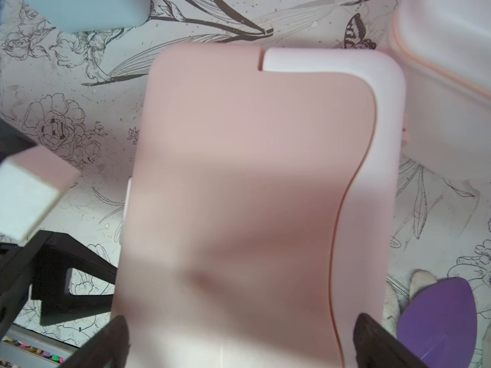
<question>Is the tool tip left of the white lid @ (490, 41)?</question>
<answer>Yes</answer>
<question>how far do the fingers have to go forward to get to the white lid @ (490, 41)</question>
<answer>About 8.0cm</answer>
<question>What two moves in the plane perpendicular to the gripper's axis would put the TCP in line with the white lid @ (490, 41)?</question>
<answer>Right: 13.0cm; up: 10.3cm</answer>
